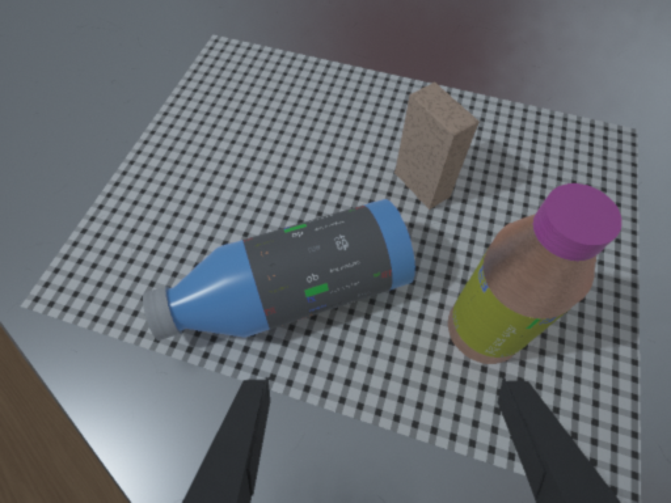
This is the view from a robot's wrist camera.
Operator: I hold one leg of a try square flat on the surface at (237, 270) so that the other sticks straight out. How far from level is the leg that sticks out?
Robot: Roughly 85 deg.
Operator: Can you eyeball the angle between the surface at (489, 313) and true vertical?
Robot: Roughly 0 deg.
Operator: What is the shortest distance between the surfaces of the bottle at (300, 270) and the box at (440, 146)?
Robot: Roughly 4.4cm.
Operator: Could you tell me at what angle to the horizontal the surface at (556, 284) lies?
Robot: Roughly 67 deg.
